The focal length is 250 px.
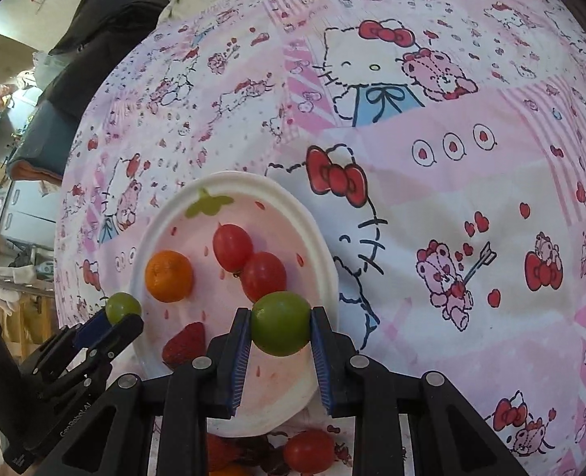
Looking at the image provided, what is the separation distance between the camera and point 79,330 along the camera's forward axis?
14.1 centimetres

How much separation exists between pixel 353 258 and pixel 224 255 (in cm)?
8.6

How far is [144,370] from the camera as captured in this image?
0.191 metres

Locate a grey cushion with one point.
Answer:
(40, 138)

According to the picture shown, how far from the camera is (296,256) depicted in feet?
0.532

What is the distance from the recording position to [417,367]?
10.9cm

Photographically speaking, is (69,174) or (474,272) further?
(69,174)

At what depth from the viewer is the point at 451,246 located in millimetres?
121

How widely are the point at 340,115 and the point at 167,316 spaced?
0.223 metres

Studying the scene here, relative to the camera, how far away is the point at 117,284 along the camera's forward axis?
0.811 ft

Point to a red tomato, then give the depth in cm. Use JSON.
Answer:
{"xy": [308, 450], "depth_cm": 11.2}

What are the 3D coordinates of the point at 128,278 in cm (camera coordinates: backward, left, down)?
(-23.1, 17.8, 4.2)

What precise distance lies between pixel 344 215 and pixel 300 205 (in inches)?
1.09

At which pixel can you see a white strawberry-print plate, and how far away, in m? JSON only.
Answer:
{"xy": [315, 233], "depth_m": 0.142}

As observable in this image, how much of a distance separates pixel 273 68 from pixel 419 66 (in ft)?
0.460

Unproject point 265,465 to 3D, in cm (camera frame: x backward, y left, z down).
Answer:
(-12.4, 1.7, 16.0)

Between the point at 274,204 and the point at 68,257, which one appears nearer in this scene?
the point at 274,204

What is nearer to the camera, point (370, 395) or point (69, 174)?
point (370, 395)

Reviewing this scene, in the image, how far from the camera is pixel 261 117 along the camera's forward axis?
0.192 m

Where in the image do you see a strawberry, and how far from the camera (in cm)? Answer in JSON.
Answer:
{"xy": [184, 345], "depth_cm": 16.7}

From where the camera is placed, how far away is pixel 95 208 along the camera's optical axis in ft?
0.923
